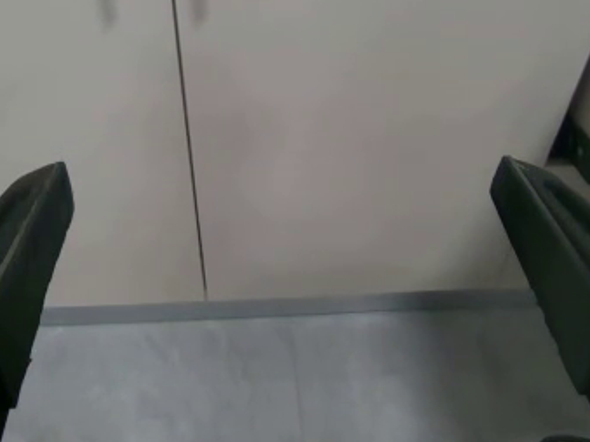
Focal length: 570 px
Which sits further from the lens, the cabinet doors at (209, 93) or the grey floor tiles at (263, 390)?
grey floor tiles

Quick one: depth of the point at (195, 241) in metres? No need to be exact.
0.73

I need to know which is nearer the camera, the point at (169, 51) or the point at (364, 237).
point at (169, 51)

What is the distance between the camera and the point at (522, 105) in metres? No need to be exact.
0.64

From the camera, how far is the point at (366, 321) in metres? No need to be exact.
0.95

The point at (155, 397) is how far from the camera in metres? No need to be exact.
0.84

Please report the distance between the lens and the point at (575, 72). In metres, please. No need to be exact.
0.62

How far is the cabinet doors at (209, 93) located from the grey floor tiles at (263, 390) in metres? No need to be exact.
0.48

